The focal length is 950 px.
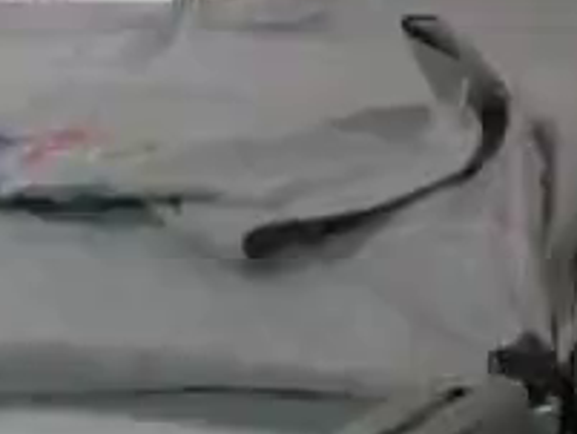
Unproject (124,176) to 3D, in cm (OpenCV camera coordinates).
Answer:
(-5.4, -1.5, 35.5)

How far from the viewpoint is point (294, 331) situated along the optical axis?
0.270 metres

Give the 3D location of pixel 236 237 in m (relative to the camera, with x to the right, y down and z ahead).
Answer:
(-0.014, 0.006, 0.307)

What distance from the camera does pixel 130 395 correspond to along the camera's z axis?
0.276 m

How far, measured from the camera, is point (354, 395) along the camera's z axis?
0.247 m

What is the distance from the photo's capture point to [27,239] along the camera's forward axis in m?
0.342

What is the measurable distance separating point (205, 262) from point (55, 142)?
4.28 inches

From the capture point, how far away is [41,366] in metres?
0.284

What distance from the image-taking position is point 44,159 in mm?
379

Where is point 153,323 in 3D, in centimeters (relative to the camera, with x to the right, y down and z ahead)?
(-3.5, 2.9, 28.8)

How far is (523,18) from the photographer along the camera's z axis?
46.0 centimetres

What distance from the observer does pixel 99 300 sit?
0.303m

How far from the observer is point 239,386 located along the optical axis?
0.871ft
